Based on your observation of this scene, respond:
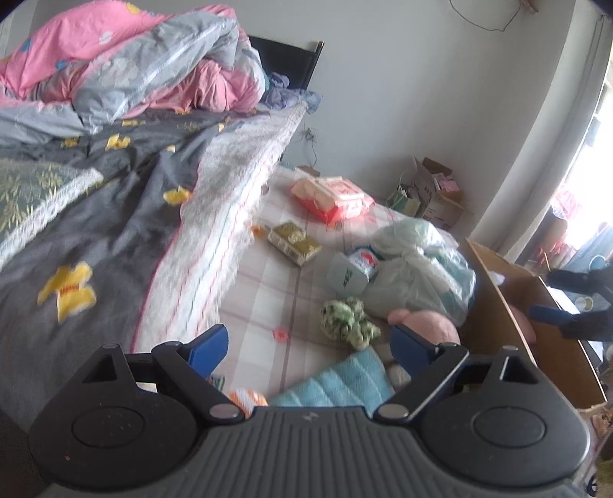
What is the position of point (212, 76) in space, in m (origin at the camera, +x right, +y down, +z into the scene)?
(-0.341, -0.656, 0.815)

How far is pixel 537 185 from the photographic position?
1.382 m

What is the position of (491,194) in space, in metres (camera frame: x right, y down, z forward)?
(1.182, -0.437, 1.543)

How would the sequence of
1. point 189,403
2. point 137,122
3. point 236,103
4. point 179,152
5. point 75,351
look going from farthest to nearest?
point 236,103 > point 137,122 > point 179,152 > point 75,351 > point 189,403

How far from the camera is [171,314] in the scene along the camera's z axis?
0.220 metres

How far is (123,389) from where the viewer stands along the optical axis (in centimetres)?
6.0

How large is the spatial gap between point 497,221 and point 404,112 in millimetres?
1000

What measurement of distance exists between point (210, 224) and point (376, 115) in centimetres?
186.6

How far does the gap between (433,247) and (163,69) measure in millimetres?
786

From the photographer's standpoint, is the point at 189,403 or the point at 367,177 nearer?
the point at 189,403

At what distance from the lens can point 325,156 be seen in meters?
2.004

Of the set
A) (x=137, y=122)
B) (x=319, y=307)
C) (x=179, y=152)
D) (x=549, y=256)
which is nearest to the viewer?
(x=319, y=307)

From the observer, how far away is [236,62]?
2.819 ft

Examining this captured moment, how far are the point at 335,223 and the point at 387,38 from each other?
1736 millimetres

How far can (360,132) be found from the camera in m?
1.882

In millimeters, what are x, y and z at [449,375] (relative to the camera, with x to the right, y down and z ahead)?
(43, 34, 74)

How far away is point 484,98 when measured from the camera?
5.172ft

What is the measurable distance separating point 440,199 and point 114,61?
1.908m

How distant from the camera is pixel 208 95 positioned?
857mm

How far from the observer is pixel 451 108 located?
5.522ft

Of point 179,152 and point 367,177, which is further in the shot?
point 367,177

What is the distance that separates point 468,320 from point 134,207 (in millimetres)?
540

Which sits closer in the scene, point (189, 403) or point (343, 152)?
point (189, 403)
